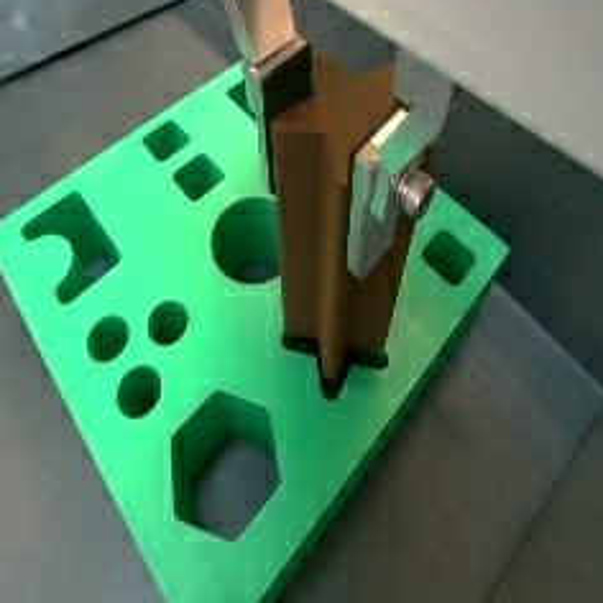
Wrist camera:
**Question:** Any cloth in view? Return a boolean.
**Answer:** false

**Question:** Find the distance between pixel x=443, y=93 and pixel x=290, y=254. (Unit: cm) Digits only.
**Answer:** 8.2

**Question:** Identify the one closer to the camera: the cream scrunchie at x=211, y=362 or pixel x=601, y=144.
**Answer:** not found

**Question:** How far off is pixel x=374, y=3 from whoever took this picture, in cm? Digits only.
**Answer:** 8.3

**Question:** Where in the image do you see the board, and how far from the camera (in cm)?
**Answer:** x=238, y=353, 21.3 centimetres

